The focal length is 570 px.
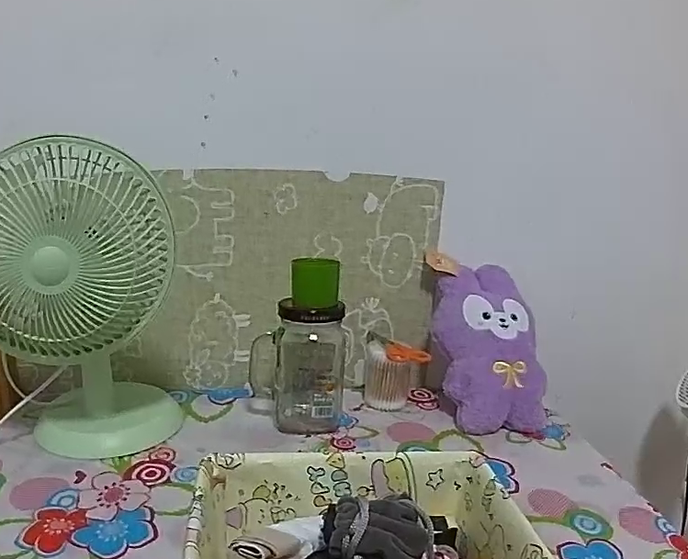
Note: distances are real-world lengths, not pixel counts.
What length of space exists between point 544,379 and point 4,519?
0.62 metres

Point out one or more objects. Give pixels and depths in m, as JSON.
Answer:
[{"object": "green desk fan", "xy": [66, 282], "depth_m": 0.443}, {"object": "white roll", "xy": [268, 548], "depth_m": 0.276}, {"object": "green cup", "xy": [315, 283], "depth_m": 0.591}, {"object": "purple plush rabbit", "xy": [493, 351], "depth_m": 0.652}, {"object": "toothpick jar", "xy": [392, 374], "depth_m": 0.673}]

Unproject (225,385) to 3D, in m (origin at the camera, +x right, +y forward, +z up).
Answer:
(-0.157, 0.727, -0.138)

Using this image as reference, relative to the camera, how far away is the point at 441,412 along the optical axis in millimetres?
692

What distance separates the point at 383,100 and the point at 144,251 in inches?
14.94

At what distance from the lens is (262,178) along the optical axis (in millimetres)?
692

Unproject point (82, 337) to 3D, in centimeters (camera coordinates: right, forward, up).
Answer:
(-23.6, 47.4, -4.5)

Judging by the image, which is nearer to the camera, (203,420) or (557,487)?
(557,487)

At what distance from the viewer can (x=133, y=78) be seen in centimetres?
63.7

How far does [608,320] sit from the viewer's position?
2.702 feet

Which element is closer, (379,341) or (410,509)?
(410,509)

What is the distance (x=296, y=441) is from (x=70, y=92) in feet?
1.66

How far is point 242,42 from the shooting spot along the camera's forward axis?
65.5 cm

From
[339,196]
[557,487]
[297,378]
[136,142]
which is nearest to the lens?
[557,487]

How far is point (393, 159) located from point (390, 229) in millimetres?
91

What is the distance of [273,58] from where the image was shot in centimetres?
66.6

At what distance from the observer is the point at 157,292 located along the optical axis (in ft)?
1.65

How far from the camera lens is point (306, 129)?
691 millimetres
